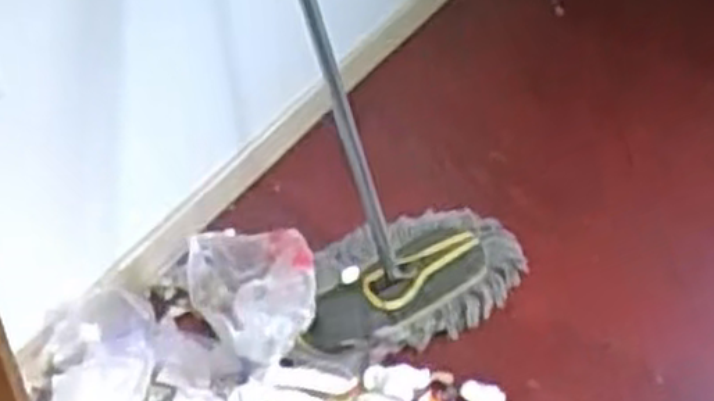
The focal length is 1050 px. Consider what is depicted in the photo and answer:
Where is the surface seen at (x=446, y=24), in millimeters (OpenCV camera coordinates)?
(193, -381, 2267)

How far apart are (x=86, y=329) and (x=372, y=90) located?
0.731 m

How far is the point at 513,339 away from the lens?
5.600 ft

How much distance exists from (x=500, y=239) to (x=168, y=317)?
1.901 feet

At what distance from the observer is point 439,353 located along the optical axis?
1654 millimetres

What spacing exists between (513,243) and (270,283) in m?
0.457

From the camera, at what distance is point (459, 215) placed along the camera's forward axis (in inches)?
73.25

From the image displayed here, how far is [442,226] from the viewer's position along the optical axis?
1.829 metres

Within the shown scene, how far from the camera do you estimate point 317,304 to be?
1.712 meters

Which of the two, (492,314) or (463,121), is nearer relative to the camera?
(492,314)

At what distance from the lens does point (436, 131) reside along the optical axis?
6.467 feet

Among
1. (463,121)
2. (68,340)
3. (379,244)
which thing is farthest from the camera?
(463,121)

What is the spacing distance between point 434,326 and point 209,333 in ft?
1.161

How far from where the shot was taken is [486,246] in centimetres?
181.2

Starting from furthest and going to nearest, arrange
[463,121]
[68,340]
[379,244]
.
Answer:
[463,121] > [379,244] > [68,340]

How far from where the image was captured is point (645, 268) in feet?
6.094

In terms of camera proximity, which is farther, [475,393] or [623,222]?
[623,222]

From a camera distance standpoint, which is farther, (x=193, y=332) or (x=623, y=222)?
(x=623, y=222)

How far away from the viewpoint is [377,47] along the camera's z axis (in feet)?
7.090

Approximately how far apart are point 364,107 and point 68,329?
2.261 ft

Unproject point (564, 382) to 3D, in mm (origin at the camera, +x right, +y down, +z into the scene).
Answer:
(324, 284, 1636)

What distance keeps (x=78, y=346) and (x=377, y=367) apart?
45.0cm

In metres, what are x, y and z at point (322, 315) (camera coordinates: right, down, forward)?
(-0.054, 0.185, 1.697)
